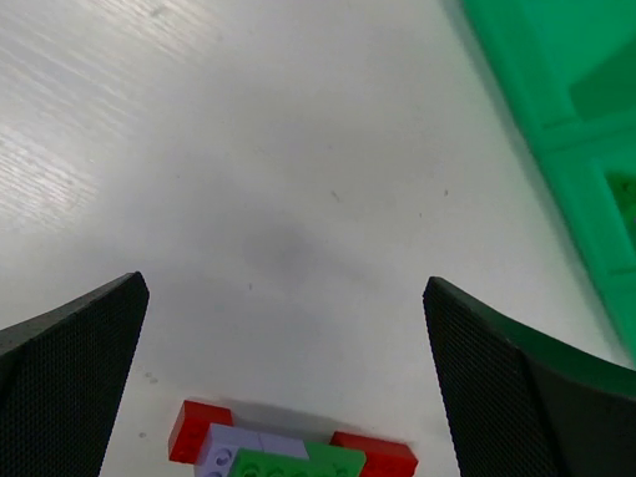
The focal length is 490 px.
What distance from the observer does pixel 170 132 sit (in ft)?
0.878

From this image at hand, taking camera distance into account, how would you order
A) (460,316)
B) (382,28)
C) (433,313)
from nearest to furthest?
(460,316) < (433,313) < (382,28)

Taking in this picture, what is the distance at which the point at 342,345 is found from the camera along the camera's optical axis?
0.336 meters

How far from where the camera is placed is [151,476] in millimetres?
321

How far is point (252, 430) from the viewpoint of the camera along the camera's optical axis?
333 mm

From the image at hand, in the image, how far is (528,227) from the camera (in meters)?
0.354

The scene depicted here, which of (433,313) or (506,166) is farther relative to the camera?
(506,166)

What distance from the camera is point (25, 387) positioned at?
8.6cm

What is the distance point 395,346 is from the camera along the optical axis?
349mm

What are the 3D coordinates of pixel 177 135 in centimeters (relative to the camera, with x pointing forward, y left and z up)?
(26.9, 7.8, 5.8)

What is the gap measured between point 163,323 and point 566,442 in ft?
0.852

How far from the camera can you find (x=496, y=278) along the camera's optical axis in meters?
0.358

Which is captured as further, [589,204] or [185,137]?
[589,204]

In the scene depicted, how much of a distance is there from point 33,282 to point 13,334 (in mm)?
198

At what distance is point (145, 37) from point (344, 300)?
199 mm

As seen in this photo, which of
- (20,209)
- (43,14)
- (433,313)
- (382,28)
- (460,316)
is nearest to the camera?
(460,316)

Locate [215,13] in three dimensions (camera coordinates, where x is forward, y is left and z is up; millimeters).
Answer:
(258, 56, 122)

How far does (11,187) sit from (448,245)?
269mm

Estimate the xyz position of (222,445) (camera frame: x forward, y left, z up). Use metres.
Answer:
(0.285, 0.056, -0.121)

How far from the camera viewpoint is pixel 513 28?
0.883 ft

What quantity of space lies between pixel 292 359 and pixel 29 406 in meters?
0.248

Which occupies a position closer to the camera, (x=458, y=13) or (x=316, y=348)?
(x=458, y=13)

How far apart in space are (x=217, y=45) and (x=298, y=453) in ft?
0.809
